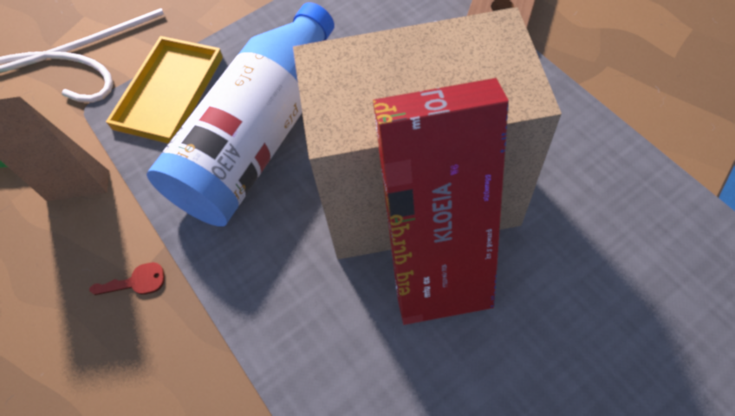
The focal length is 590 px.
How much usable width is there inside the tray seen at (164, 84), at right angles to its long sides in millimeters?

51 mm.

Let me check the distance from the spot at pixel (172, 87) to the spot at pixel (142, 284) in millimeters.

170 mm.

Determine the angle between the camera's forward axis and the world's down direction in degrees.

29 deg.

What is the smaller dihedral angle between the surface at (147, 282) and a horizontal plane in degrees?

0 deg.

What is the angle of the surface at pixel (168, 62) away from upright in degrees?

90 deg.

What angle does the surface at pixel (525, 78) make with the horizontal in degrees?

0 deg.

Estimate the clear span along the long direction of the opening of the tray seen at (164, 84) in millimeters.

88 mm.

